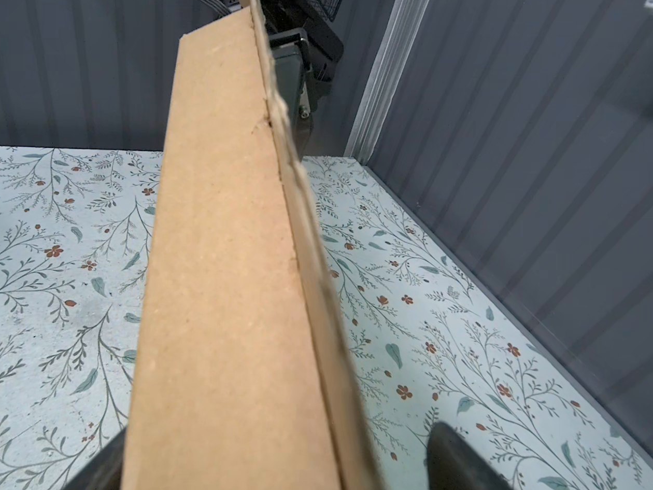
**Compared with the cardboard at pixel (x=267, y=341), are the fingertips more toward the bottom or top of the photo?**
bottom

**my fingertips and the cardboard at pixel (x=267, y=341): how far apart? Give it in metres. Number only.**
0.037

